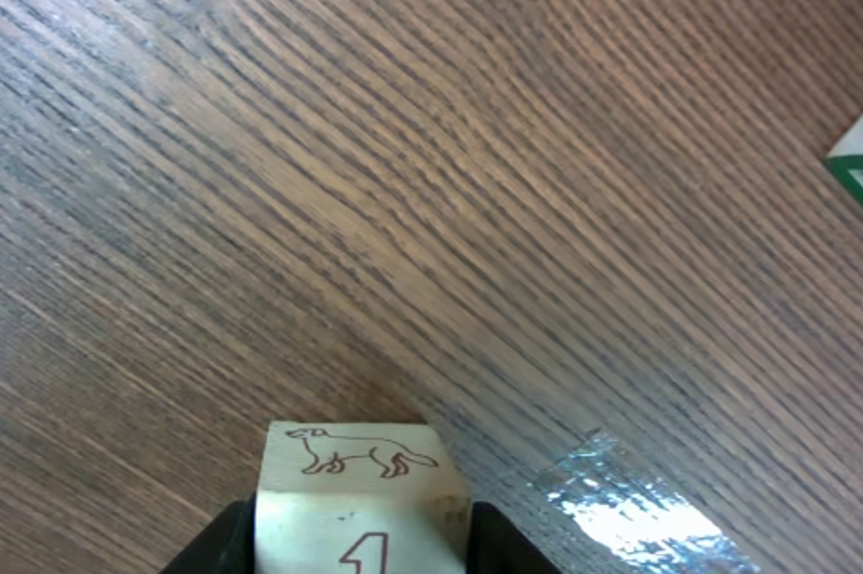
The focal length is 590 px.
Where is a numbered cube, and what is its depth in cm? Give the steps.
Pixel: (362, 498)
Edges: (255, 532), (467, 535)
Size in pixels = √((467 - 255)² + (535 - 532)²) = 212 px
True size ≈ 2.9 cm
Distance from the camera = focal length · true size / size in pixels = 590 · 2.9 / 212 = 8.1 cm
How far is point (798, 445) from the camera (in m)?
0.119
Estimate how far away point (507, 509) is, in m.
0.116
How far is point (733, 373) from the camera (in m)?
0.114
